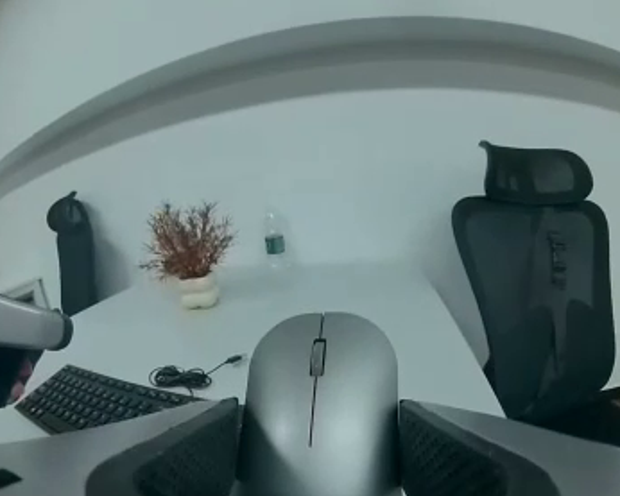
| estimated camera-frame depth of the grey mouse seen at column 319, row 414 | 3.1 in |
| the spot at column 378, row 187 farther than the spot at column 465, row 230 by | 12.2 in |
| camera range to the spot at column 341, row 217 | 34.8 in |
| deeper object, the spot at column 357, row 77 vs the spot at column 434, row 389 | the spot at column 357, row 77 |
